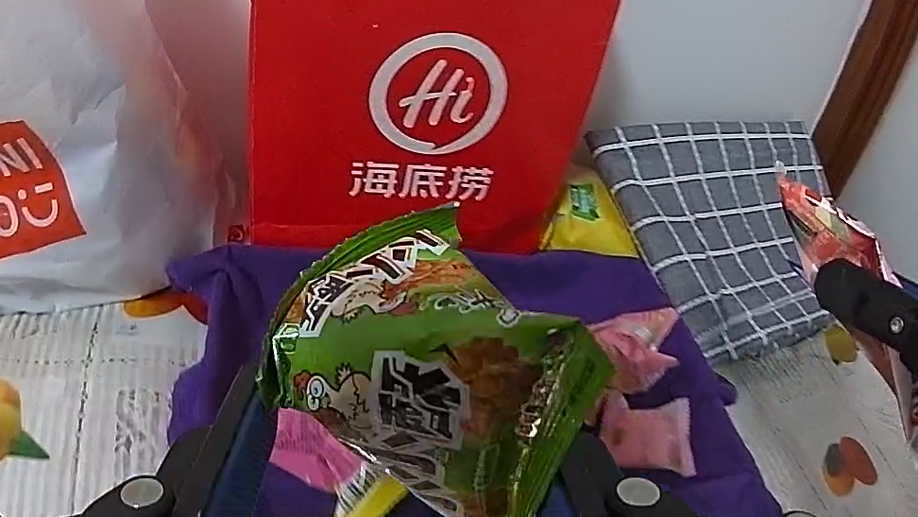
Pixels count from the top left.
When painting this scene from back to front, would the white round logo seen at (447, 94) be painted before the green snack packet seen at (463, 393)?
yes
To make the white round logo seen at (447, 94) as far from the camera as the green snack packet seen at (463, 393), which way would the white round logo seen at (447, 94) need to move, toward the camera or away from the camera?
toward the camera
